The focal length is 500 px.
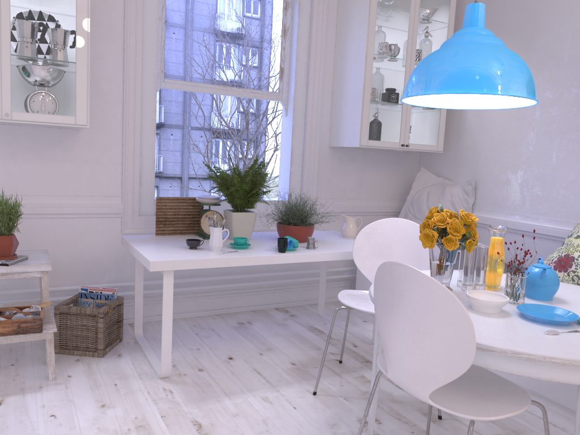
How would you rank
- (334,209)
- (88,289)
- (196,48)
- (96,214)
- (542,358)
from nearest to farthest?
(542,358)
(88,289)
(96,214)
(196,48)
(334,209)

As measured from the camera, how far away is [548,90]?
10.9 feet

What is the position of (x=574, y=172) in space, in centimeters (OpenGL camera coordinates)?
(179, 28, -317)

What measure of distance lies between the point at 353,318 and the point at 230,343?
3.37ft

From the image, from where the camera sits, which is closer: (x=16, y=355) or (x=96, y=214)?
(x=16, y=355)

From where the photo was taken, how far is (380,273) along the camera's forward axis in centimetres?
162

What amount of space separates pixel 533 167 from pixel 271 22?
2.13 meters

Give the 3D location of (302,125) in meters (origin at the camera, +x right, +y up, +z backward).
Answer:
(0.09, 0.70, -3.82)

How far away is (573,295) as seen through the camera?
2.09 m

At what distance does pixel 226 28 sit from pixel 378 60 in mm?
1099

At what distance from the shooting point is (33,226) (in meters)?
3.00

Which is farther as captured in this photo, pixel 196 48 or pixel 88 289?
pixel 196 48

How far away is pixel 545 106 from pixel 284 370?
2.41 m

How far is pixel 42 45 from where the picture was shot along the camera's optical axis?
256 cm

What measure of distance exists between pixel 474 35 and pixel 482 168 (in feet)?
6.38

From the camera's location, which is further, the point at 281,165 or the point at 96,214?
the point at 281,165

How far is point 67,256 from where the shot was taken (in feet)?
10.2

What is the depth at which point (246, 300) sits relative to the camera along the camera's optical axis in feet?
12.3

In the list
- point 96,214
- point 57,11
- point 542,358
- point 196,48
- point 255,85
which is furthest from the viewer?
point 255,85

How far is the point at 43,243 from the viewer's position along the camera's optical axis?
3045mm

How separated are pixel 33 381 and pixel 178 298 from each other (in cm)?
119

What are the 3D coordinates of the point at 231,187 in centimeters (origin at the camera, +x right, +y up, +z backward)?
(-34, 17, -291)

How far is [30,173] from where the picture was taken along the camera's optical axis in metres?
2.96
